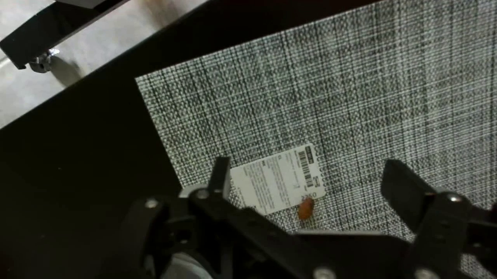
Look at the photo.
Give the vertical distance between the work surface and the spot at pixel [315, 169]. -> 0.0 cm
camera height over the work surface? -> 17.9 cm
